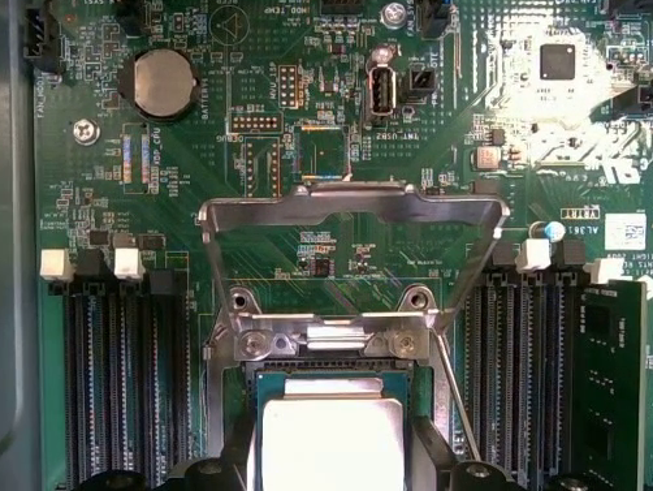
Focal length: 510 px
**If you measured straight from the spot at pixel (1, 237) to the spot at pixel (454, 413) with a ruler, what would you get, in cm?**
about 14.5 centimeters

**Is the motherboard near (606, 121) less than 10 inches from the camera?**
yep

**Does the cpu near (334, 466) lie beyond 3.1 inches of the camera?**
yep

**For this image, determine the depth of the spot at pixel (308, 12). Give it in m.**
about 0.161 meters

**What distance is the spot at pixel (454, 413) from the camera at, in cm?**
about 16.1 centimeters

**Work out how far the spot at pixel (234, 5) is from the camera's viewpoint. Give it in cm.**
about 15.9 centimeters

